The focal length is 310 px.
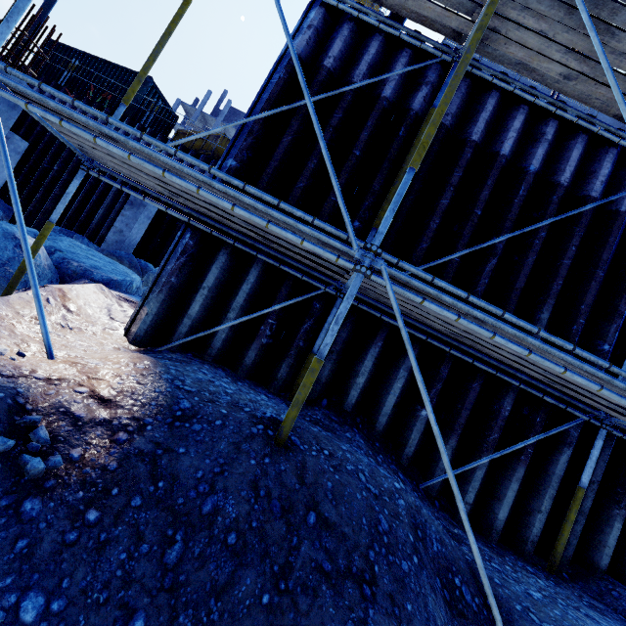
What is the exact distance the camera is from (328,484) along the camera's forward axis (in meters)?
2.57

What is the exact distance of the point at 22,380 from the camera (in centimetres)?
208

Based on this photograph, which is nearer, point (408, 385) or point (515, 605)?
point (515, 605)

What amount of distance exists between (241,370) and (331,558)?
2580 millimetres

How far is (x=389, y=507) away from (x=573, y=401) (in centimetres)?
325

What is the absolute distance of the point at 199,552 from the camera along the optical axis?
1.81 m

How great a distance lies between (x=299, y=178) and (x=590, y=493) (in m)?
5.97

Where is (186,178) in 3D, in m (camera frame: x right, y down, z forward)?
(-1.30, -1.38, 3.22)

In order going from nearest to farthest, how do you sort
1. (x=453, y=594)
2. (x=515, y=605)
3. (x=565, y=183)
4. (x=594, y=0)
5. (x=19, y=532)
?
(x=19, y=532) → (x=453, y=594) → (x=515, y=605) → (x=594, y=0) → (x=565, y=183)

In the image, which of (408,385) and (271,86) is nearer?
(408,385)

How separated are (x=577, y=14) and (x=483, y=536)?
21.9 feet

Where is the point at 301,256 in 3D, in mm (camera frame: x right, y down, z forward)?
(-140, -699, 3889)

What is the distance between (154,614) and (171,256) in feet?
13.1

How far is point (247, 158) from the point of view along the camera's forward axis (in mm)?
4645

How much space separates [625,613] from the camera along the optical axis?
3.77 meters

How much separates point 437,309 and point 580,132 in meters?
4.55

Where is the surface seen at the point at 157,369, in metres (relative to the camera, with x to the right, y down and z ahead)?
(-1.50, 0.54, 3.03)

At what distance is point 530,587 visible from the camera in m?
3.35

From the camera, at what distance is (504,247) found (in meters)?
4.63

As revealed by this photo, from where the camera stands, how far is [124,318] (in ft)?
16.3

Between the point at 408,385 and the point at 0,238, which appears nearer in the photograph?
the point at 408,385

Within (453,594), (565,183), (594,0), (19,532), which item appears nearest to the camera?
(19,532)

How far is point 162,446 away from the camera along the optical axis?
2.21m
